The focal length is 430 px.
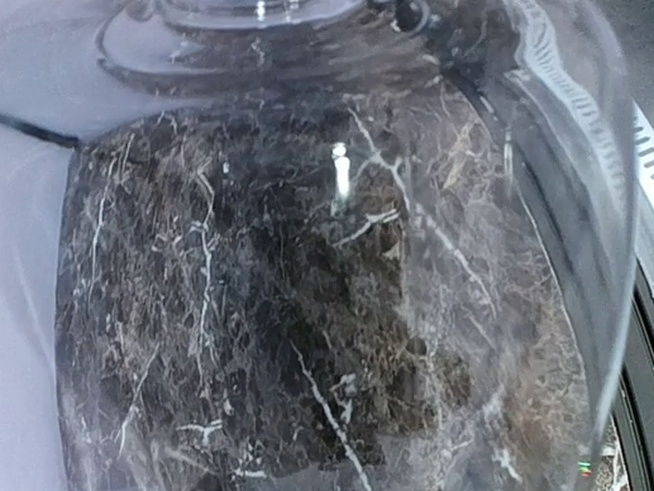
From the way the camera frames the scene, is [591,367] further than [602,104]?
No

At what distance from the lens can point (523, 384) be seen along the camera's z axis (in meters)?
0.272

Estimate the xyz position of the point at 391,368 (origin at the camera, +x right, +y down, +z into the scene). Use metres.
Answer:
(0.050, 0.095, 0.322)

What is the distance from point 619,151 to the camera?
11.12 inches

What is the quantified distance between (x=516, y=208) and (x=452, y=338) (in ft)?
0.361

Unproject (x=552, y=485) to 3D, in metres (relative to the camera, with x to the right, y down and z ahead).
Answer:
(0.158, 0.167, 0.243)

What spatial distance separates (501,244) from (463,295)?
4.8cm

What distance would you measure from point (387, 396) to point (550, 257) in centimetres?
16.1

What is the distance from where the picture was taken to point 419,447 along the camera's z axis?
11.59 inches

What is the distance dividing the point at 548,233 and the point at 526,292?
0.047 metres

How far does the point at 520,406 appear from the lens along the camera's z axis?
0.883ft

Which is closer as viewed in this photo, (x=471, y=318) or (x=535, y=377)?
(x=535, y=377)

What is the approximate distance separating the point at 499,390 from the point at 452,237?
0.121 meters

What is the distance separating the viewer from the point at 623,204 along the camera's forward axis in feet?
0.901

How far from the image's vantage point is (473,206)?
1.054 feet

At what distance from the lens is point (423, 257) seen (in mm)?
331

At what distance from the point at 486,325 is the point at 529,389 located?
5.7cm

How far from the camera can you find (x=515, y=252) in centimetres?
29.8

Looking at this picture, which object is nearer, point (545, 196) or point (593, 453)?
point (593, 453)

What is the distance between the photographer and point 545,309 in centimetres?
27.7

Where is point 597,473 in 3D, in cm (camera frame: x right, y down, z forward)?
(19.2, 16.0, 23.5)
